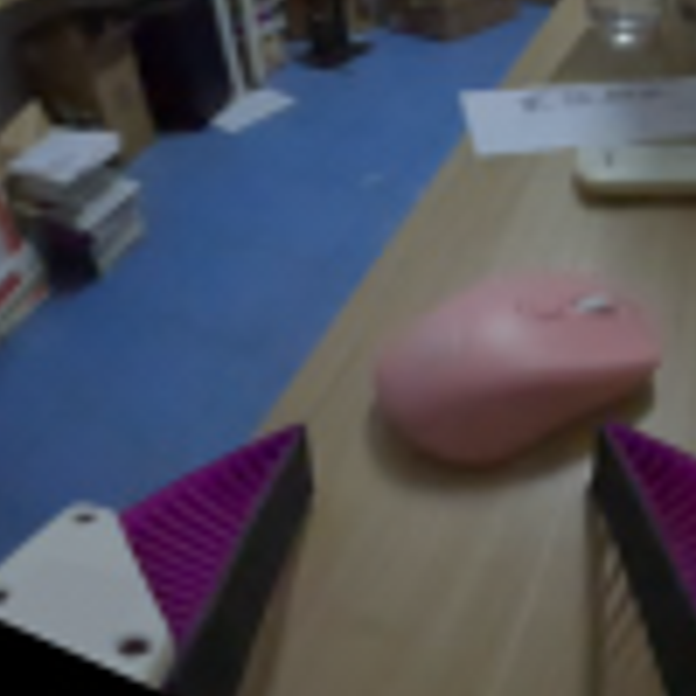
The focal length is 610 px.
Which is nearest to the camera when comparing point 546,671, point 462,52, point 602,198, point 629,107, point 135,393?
point 546,671

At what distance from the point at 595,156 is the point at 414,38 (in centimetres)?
245.7

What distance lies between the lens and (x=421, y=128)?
1846mm

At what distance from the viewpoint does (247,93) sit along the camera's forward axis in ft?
7.35

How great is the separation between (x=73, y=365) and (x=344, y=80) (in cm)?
153.4

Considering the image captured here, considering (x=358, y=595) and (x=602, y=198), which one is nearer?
(x=358, y=595)

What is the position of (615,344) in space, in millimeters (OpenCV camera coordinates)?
(97, 2, 209)

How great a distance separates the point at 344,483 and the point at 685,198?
238mm

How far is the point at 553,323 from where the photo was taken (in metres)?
0.21

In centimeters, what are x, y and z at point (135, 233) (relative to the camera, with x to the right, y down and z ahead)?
(-59.7, -29.0, 160.8)

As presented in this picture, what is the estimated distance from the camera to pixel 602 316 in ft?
0.70

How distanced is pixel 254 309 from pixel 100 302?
1.424 ft

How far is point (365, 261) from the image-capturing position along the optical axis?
1.45 meters

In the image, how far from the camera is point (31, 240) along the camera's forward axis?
1.53m

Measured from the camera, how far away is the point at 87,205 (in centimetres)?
143.9

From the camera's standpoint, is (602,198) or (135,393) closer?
(602,198)

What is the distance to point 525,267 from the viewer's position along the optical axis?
280 millimetres

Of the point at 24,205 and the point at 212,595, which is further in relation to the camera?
the point at 24,205

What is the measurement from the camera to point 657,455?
0.13 meters

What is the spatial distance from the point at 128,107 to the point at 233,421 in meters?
1.28

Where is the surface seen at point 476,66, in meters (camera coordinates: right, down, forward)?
(0.487, -1.082, 2.137)

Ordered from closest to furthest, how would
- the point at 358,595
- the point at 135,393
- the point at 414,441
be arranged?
the point at 358,595
the point at 414,441
the point at 135,393

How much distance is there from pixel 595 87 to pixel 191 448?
976 millimetres
